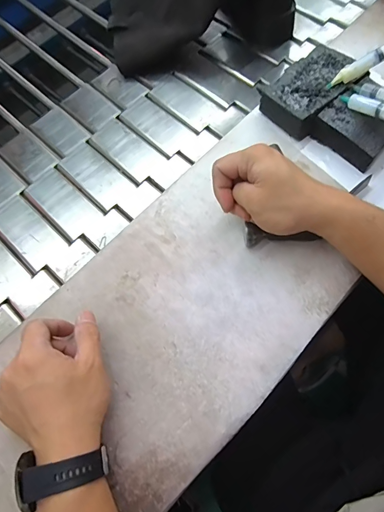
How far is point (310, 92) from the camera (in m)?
0.439
